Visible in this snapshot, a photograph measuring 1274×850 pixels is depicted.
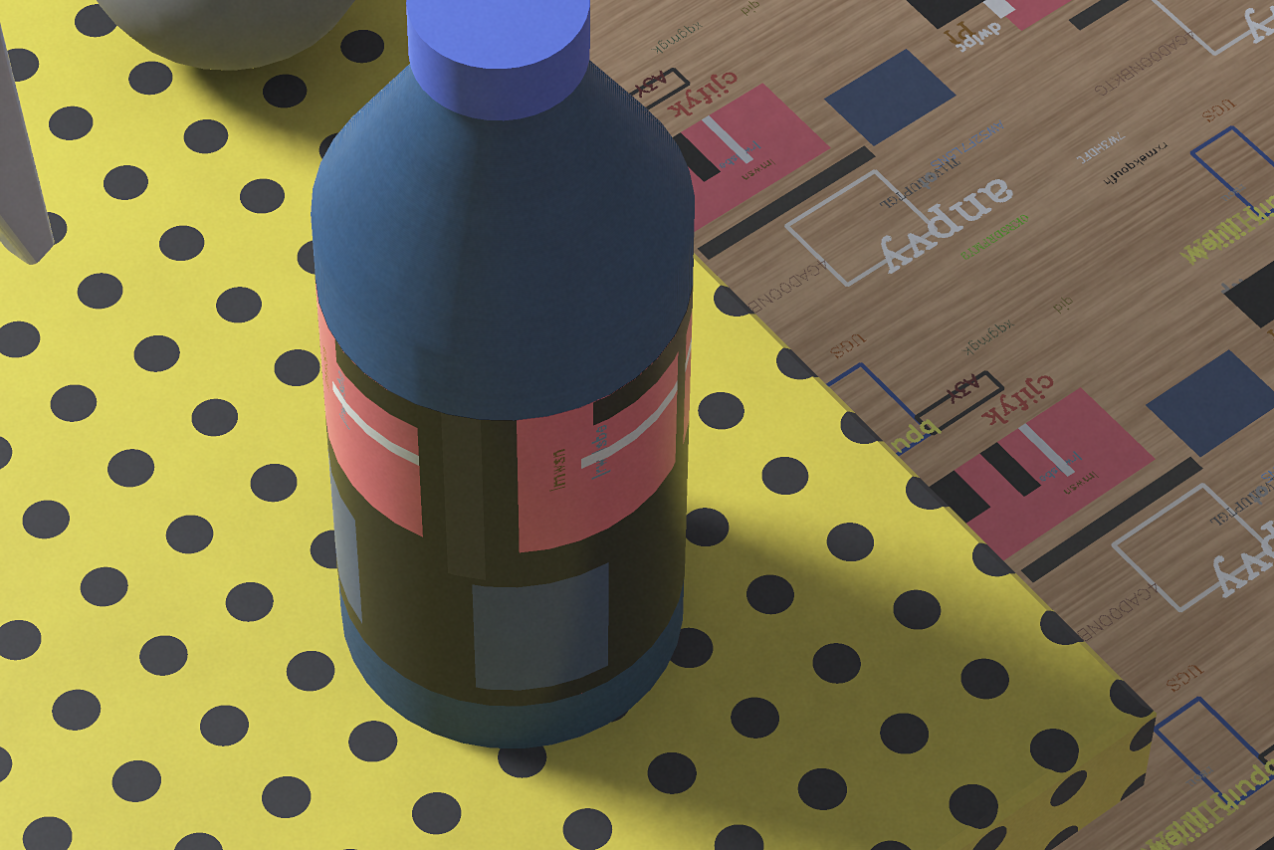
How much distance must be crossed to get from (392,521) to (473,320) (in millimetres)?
65

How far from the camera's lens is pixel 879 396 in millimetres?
1898

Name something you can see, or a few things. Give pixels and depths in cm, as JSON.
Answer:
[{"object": "bottle", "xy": [507, 377], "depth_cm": 79.2}]

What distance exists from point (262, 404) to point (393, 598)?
0.09m

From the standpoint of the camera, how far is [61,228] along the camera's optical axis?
3.151 ft

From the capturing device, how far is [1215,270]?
6.359ft

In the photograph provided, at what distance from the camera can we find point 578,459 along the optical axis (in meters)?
0.82

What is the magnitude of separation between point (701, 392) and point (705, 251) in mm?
1007

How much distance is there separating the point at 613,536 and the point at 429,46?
4.72 inches

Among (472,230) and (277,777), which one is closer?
(472,230)

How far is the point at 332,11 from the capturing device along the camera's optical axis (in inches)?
37.80

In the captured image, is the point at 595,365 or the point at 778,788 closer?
the point at 595,365

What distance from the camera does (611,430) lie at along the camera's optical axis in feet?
2.67

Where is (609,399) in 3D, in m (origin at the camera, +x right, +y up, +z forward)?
(-0.005, 0.004, 0.807)

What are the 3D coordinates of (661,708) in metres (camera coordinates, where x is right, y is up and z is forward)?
(0.005, -0.054, 0.893)

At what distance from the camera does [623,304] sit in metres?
0.79

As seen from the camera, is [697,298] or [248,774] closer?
[248,774]

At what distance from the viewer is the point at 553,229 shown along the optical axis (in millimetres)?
780
